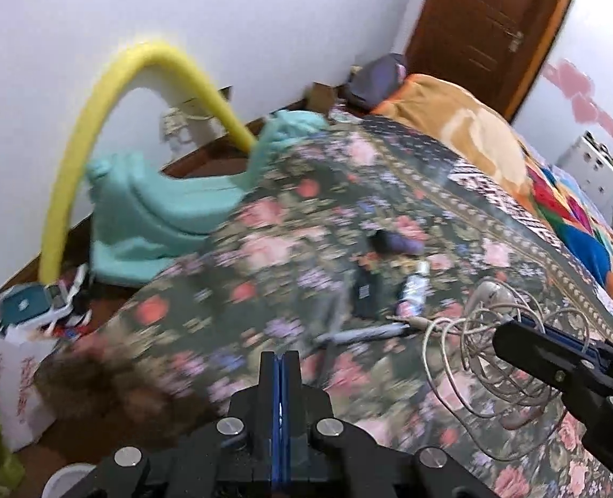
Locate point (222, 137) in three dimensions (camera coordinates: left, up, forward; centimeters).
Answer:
(31.5, 43.4, 118.3)

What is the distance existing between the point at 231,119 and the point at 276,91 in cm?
43.3

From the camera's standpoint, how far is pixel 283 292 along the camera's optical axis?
1.009 feet

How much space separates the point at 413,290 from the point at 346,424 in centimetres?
29.9

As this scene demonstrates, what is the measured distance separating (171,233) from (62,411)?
48.8 centimetres

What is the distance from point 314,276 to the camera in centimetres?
32.4

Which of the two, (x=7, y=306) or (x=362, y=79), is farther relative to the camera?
(x=362, y=79)

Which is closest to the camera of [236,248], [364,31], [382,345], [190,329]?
[190,329]

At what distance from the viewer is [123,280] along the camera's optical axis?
0.684 meters

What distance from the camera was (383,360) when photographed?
282 mm

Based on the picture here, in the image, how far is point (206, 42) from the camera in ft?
2.712

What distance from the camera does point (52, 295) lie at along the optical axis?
63.3 centimetres

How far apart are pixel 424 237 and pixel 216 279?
302 millimetres

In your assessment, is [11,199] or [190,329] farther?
[11,199]

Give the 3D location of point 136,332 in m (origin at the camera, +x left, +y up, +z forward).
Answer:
(0.140, -0.067, 0.239)

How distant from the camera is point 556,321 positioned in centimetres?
41.5

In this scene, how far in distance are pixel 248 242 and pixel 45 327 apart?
625 mm

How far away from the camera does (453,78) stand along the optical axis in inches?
88.84

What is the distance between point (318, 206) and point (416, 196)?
19.2 cm

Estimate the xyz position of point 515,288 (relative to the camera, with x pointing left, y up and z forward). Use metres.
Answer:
(-0.317, -0.052, 0.420)

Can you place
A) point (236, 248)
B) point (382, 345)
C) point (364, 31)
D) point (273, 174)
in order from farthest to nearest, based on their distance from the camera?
point (364, 31) → point (273, 174) → point (236, 248) → point (382, 345)

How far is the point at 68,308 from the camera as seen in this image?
63.0cm
